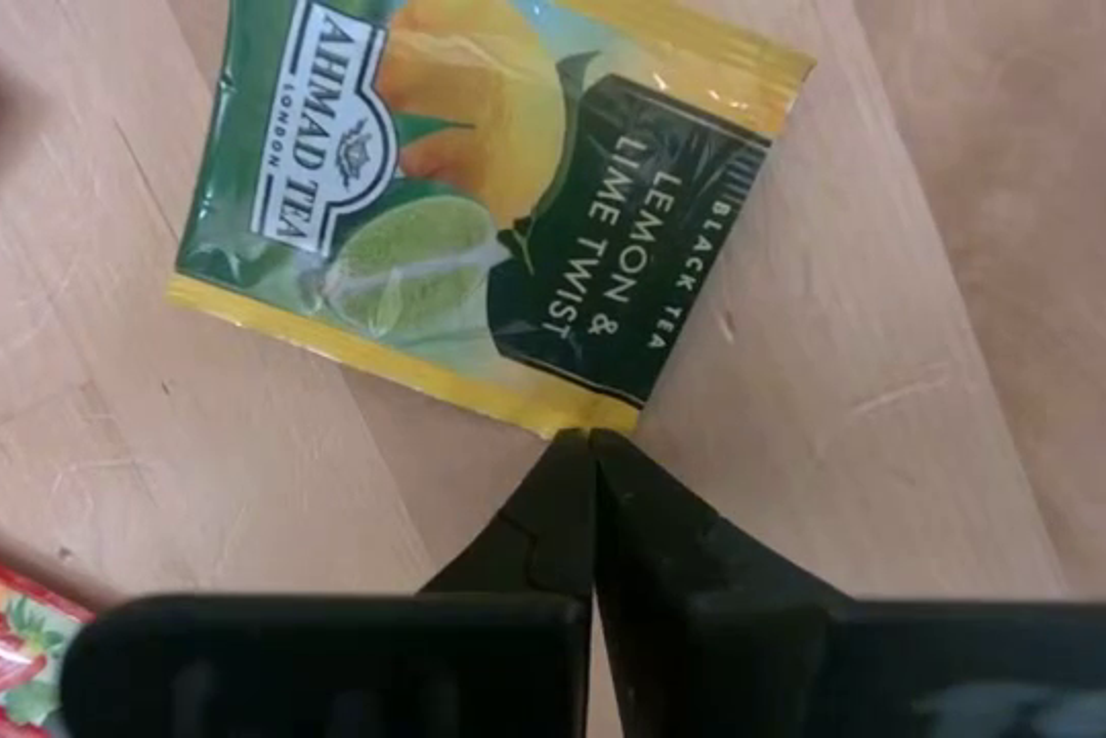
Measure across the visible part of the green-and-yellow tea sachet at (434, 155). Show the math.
Actual size: about 6.9 cm
Opposite edges: (222, 79), (713, 257)
Size in pixels = sqrt((713 - 222)^2 + (257 - 79)^2) = 522 px
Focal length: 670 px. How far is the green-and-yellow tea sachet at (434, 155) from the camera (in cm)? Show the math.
Distance = focal length * actual size / size in pixels = 670 * 6.9 / 522 = 8.9 cm
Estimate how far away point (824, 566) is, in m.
0.10
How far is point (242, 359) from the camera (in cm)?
10.9
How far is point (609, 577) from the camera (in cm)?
8.3
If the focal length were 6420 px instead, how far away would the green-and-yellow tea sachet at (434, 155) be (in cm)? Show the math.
Distance = focal length * actual size / size in pixels = 6420 * 6.9 / 522 = 84.9 cm
